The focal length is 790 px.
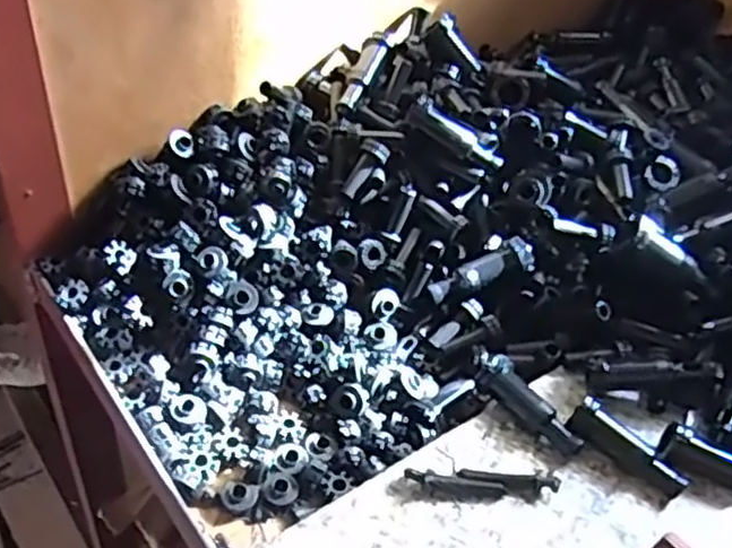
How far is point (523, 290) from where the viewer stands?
1.639ft

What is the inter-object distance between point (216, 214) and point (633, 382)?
263mm

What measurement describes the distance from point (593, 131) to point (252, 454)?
0.298 m

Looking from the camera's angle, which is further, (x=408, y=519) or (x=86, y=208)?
(x=86, y=208)

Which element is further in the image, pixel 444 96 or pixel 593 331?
pixel 444 96

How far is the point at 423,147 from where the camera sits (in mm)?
521

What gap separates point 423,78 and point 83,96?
231mm

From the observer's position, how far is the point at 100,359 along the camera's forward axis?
1.492 feet

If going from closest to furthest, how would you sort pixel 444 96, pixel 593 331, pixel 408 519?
pixel 408 519, pixel 593 331, pixel 444 96

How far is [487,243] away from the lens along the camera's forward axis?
1.667 ft

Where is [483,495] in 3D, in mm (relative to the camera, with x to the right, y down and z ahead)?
(61, 115, 411)

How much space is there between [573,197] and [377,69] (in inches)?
6.12

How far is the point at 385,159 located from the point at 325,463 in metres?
0.199

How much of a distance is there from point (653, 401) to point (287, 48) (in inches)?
12.52

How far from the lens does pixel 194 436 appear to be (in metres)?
0.426

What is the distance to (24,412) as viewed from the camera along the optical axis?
3.968 feet

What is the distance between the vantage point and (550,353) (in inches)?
18.61

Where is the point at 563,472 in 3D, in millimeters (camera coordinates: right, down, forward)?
(105, 107, 429)

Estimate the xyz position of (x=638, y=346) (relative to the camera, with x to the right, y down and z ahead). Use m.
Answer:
(0.160, 0.044, 0.482)

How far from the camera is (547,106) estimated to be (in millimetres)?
554

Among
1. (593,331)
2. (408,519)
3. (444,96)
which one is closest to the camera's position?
(408,519)

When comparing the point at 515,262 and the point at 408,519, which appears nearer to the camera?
the point at 408,519

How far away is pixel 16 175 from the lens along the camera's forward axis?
17.63 inches
